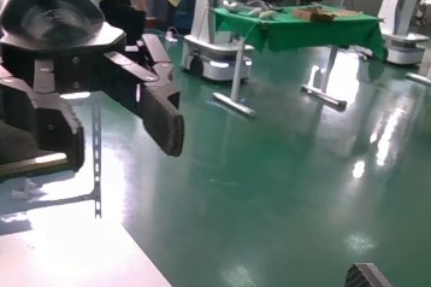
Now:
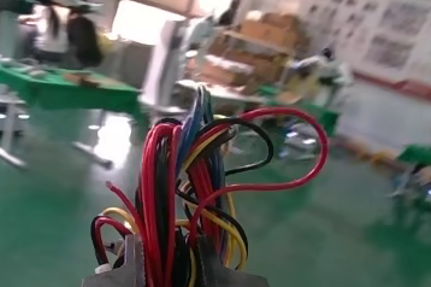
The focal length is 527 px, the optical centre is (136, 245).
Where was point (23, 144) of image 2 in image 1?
[249, 91]
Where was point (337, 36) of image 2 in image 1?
out of view
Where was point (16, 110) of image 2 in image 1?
[243, 57]
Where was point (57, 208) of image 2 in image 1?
[290, 154]
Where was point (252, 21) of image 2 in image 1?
out of view
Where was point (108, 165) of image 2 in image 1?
[341, 106]
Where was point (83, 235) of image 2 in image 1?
[320, 181]
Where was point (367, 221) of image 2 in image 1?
out of view
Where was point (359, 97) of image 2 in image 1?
out of view
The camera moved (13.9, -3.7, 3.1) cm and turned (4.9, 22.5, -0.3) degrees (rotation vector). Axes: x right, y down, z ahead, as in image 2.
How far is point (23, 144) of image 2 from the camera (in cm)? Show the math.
Same point in image 1: (249, 91)
Lens distortion: small
Corrected for the turn = (249, 91) rotated by (-4.9, -22.5, 0.3) degrees = (40, 140)
Parallax in x = 40 - 23 = 17 px
Pixels from centre = 40 - 136 = -96 px
Depth = (focal length · move right - pixels from centre · move ahead) / parallax = (527 · 13.9 - (-96) · 3.1) / 17 = (7325.3 - (-297.6)) / 17 = 7622.9 / 17 = 448.4 cm
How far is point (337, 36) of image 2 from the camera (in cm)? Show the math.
Same point in image 1: out of view, so can't triangulate
Depth by eye ≈ 720.4 cm
